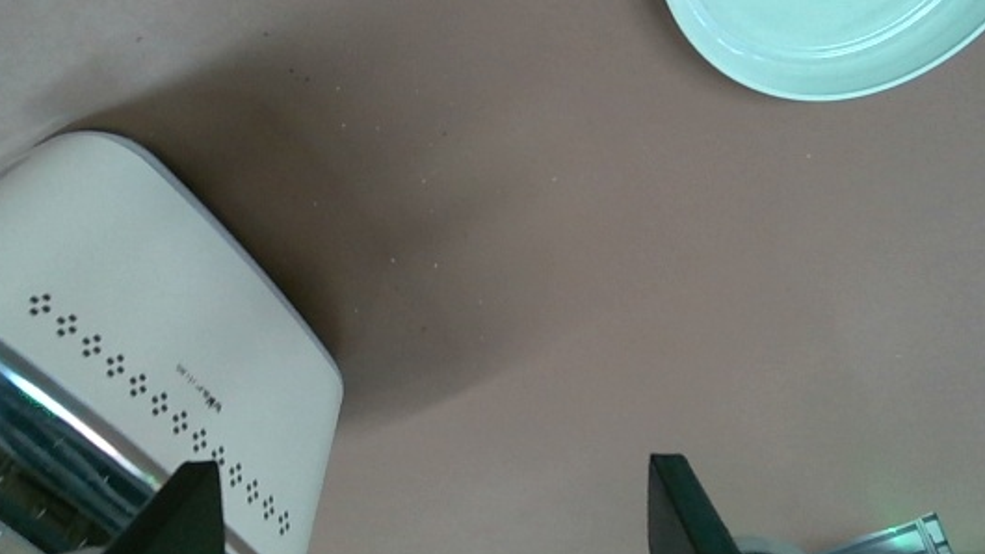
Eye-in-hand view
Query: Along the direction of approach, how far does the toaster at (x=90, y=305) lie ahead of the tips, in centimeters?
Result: 14.8
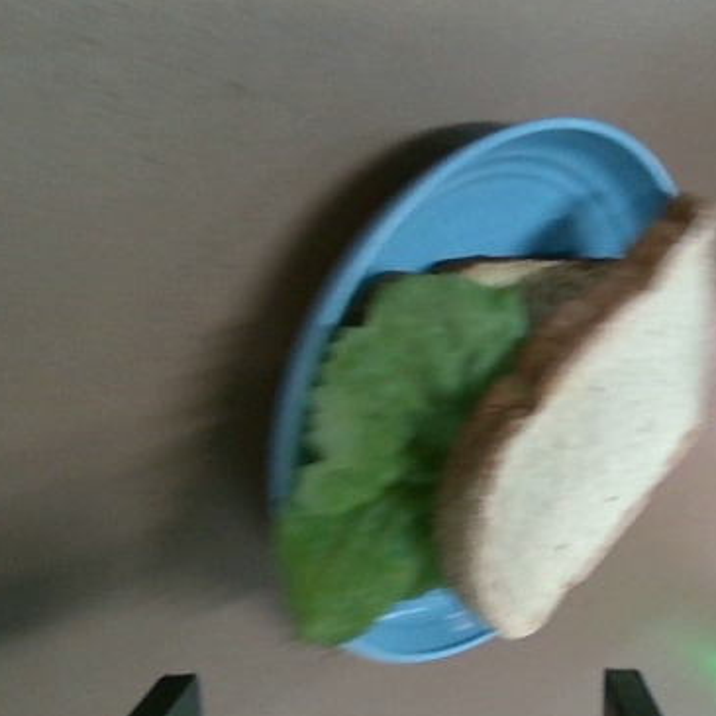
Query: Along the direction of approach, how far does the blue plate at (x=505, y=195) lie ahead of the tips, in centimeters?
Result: 9.8
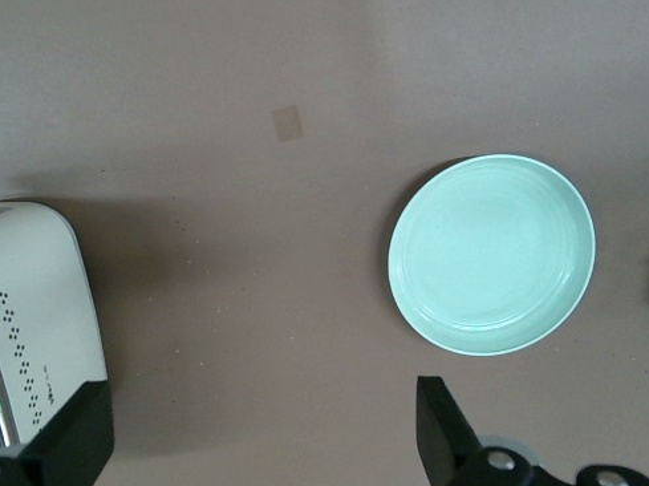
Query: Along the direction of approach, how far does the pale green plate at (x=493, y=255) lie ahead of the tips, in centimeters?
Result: 33.6
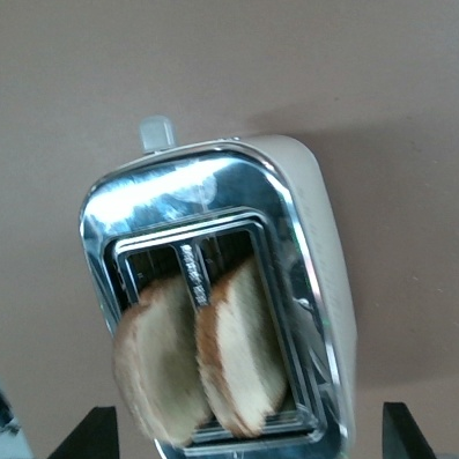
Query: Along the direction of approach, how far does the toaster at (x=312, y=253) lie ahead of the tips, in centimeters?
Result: 11.9
